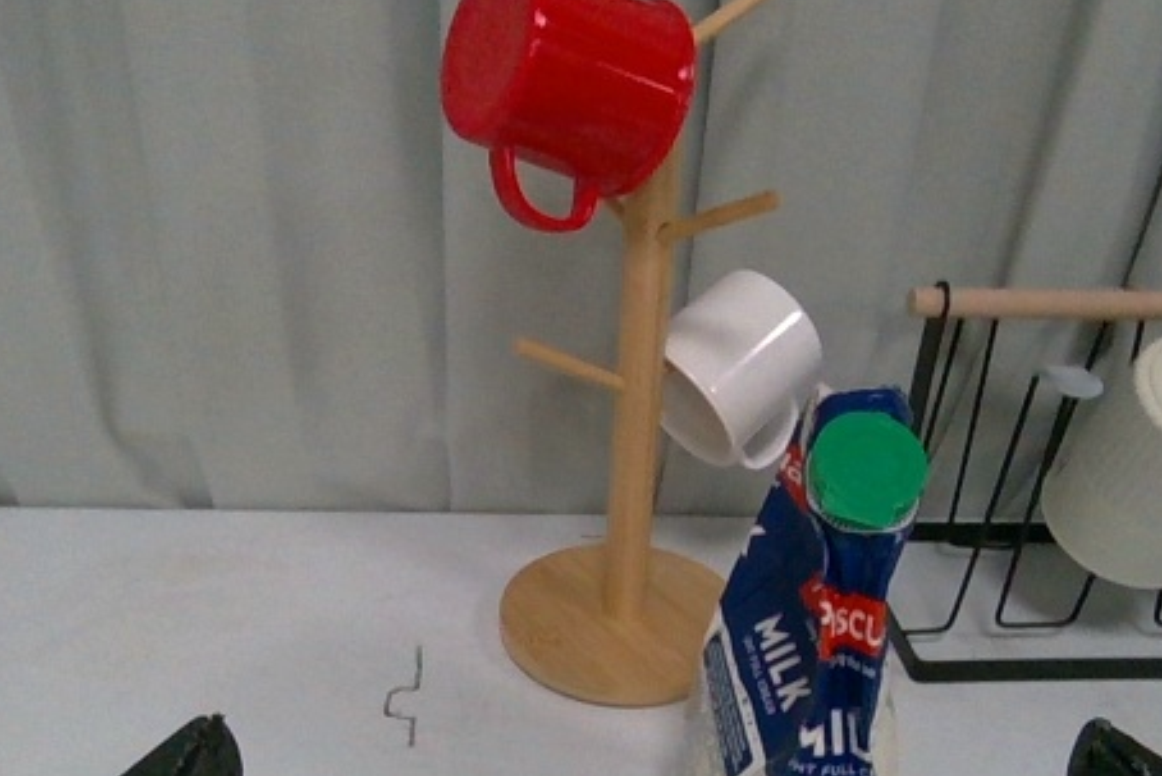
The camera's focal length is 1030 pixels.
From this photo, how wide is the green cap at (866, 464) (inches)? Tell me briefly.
Just about 1.2 in.
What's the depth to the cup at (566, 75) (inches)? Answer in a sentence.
Its depth is about 13.7 in.
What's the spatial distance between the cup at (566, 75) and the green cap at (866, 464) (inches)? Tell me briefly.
Close to 6.9 in.
